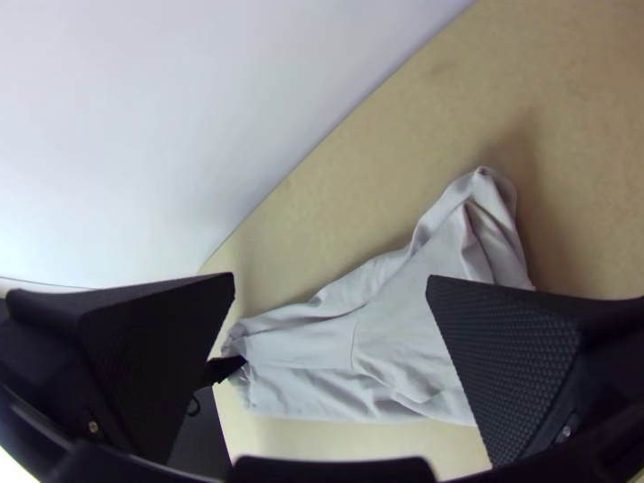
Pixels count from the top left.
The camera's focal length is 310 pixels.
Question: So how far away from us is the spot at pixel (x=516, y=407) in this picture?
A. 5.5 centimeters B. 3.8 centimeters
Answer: A.

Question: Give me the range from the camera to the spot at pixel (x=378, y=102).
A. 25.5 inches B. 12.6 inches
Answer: B.

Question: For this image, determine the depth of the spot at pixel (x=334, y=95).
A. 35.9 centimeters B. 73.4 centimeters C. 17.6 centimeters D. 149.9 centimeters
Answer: A.

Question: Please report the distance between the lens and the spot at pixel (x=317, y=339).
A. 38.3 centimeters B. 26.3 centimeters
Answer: A.

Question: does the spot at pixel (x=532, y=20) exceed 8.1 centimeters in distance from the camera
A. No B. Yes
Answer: B.

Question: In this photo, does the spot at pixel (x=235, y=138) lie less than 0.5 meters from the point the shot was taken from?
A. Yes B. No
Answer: A.

